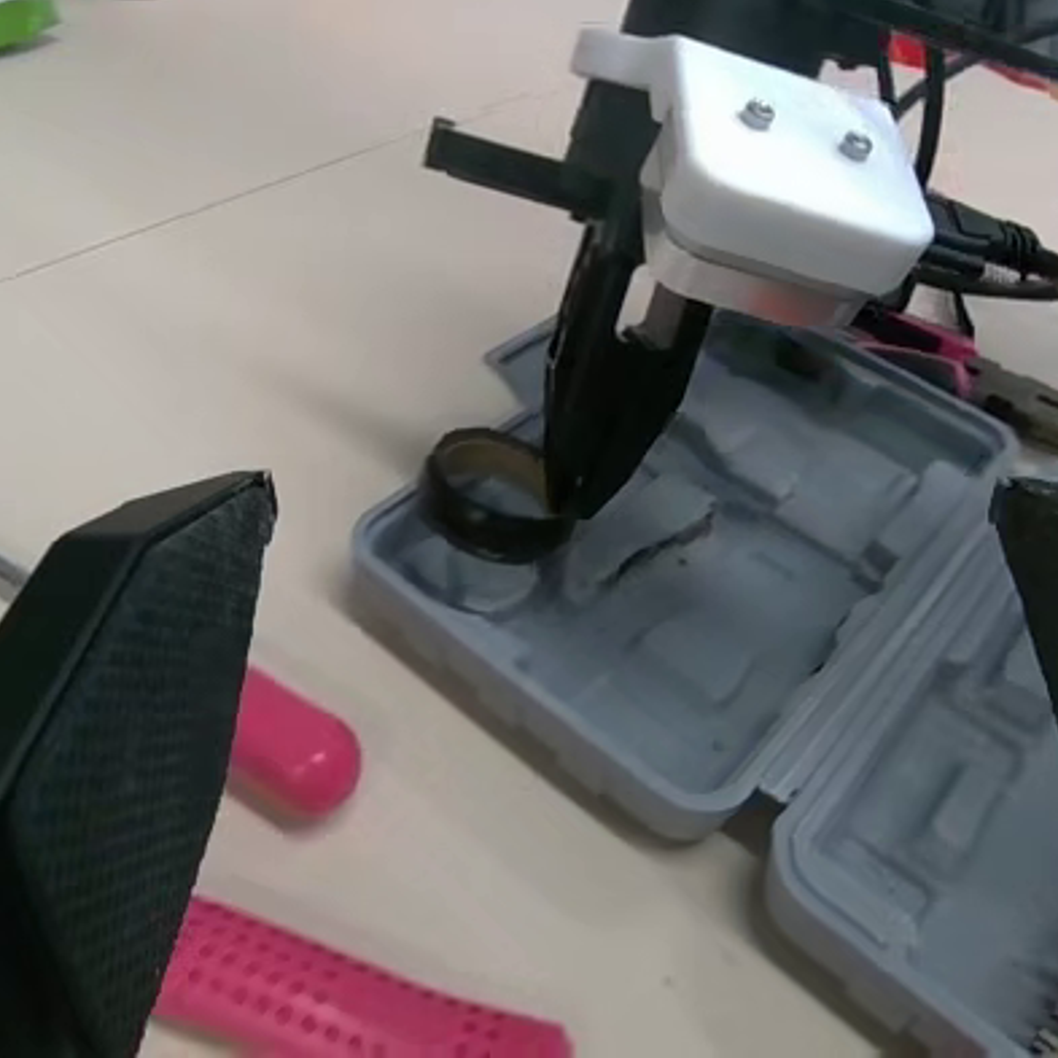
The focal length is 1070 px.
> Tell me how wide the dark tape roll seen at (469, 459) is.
33 millimeters
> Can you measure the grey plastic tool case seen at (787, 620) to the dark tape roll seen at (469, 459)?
96 millimeters
